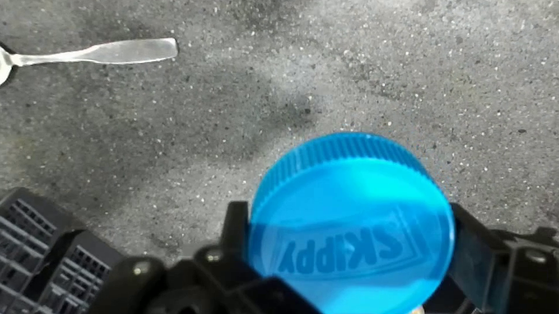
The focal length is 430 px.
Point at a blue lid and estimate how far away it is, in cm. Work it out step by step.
Pixel: (351, 243)
Opposite edges: (267, 171), (442, 280)
Size in the image = √((442 - 267)² + (280 - 171)²) = 206 px
Physical size ≈ 7.0 cm
Distance = focal length · physical size / size in the image = 430 · 7.0 / 206 = 14.6 cm
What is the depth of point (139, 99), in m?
0.31
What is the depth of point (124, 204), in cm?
36.0
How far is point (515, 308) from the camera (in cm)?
9.1
